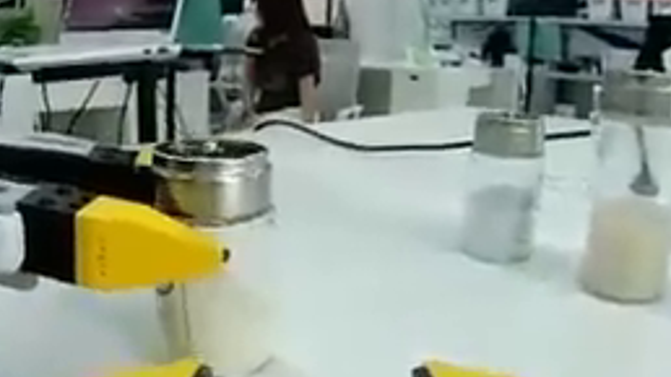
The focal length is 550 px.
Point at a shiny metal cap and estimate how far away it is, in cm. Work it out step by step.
Position in the image: (217, 180)
Edges: (158, 185), (270, 178)
Apparent size = √((270 - 158)² + (185 - 178)²) = 112 px
Physical size ≈ 3.8 cm
Distance = focal length · physical size / apparent size = 550 · 3.8 / 112 = 18.7 cm
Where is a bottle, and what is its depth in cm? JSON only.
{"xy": [643, 110], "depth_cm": 23.5}
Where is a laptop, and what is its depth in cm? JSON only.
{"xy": [123, 6], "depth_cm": 81.6}
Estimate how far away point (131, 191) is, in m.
0.22
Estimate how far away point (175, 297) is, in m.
0.18
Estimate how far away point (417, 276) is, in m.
0.30
